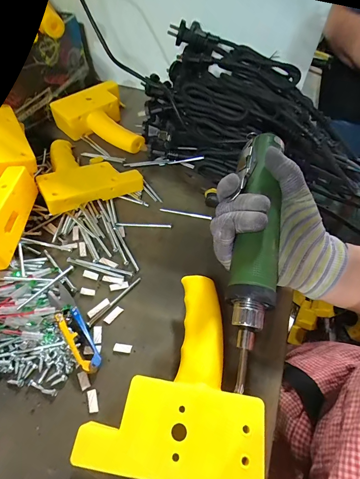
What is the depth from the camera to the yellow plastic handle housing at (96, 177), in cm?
39.5
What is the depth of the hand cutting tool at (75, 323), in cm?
26.8
